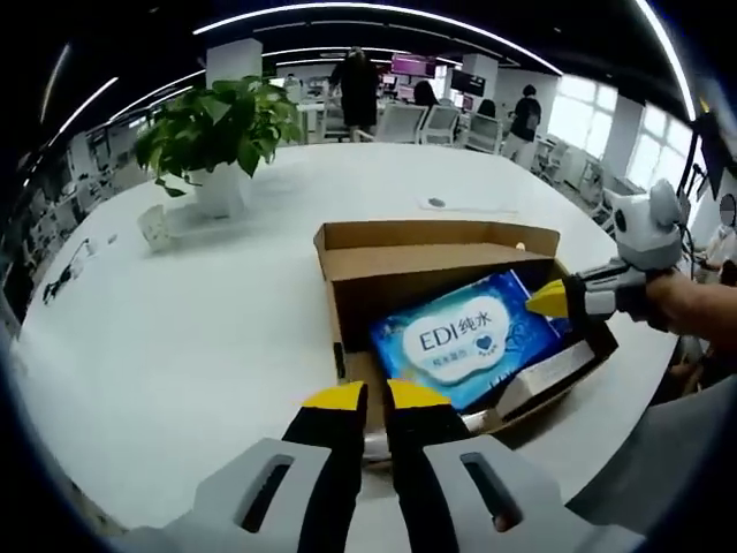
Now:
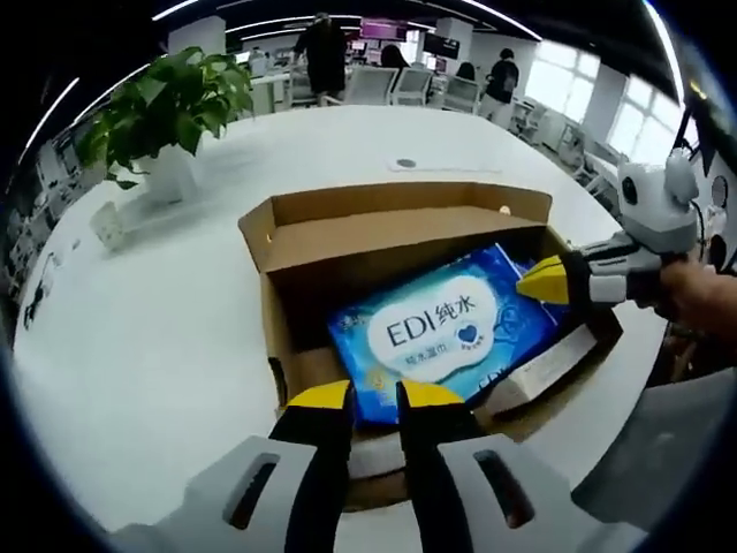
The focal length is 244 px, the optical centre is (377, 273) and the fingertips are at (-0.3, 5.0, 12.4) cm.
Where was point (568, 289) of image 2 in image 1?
[567, 305]
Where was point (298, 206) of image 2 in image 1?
[346, 234]
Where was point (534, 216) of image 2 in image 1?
[545, 250]
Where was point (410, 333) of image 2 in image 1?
[438, 340]
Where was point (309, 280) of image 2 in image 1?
[357, 294]
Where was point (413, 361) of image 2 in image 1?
[439, 363]
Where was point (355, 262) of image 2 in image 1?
[396, 281]
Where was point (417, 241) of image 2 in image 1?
[447, 267]
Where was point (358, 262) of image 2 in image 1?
[399, 281]
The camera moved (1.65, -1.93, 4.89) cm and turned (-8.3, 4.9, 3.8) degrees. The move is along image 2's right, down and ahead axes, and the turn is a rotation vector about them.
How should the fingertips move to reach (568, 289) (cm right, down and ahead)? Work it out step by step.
In image 1: (567, 305)
Lens distortion: too large to triangulate
Depth ≈ 14.1 cm
Right of the camera ≈ 14.3 cm
Down from the camera ≈ 1.2 cm
Offset = (right, down, depth) - fingertips = (14.3, 1.2, 14.1) - (-0.3, 5.0, 12.4) = (14.6, -3.8, 1.7) cm
If I closed now, would that point be between the fingertips? no
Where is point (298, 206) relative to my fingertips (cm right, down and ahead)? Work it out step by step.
In image 1: (346, 234)
Lens distortion: too large to triangulate
Depth ≈ 28.2 cm
Right of the camera ≈ -9.7 cm
Down from the camera ≈ -8.3 cm
Offset = (right, down, depth) - fingertips = (-9.7, -8.3, 28.2) - (-0.3, 5.0, 12.4) = (-9.4, -13.3, 15.8) cm
If I closed now, would that point be between the fingertips? no
